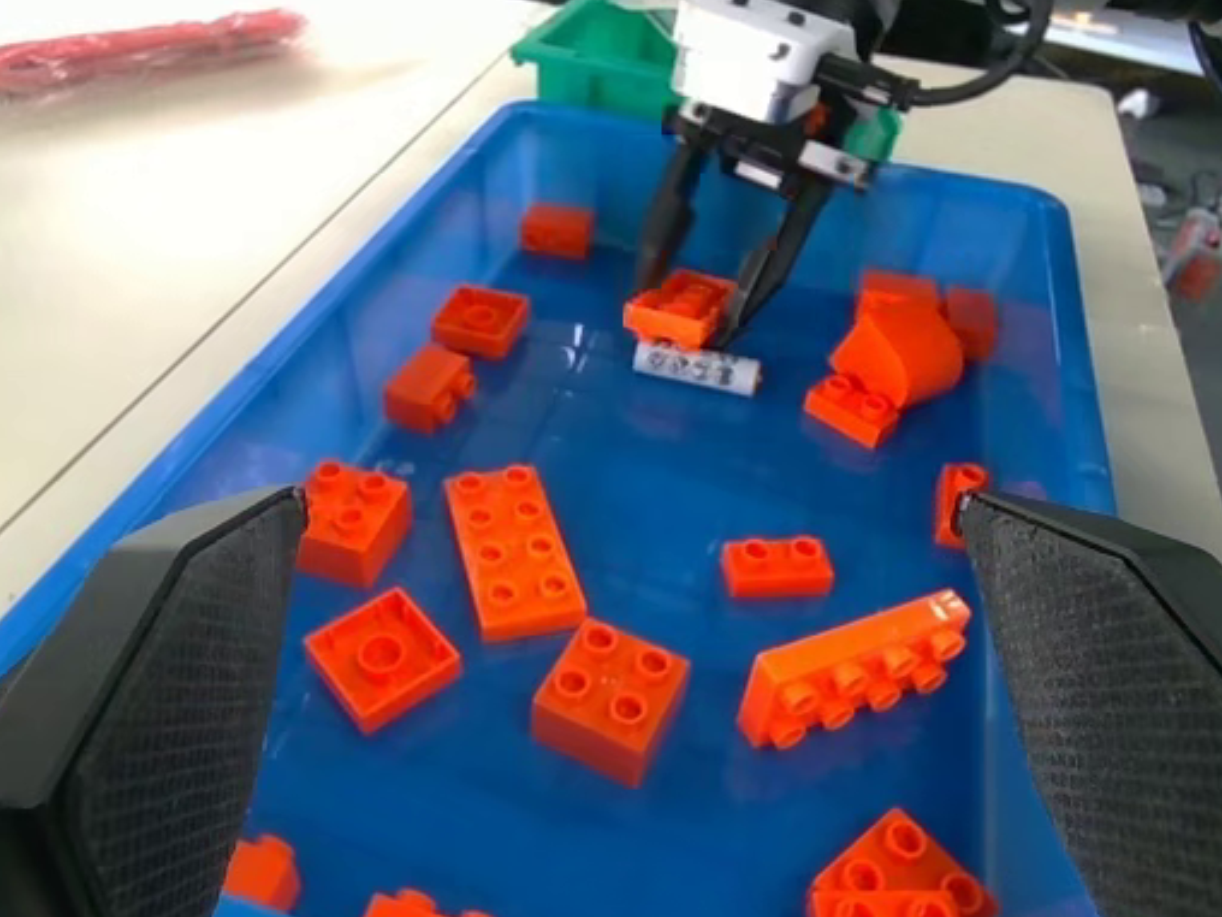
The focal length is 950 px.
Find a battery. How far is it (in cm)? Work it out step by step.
Location: (696, 369)
Edge pixels: (636, 353), (758, 380)
Size in the image = sqrt((758 - 636)**2 + (380 - 353)**2) = 125 px
True size ~ 4.4 cm
Distance from the camera = focal length * true size / size in the image = 950 * 4.4 / 125 = 33.4 cm
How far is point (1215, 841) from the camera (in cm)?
6.4
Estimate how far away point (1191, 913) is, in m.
0.066
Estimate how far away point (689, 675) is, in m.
0.251
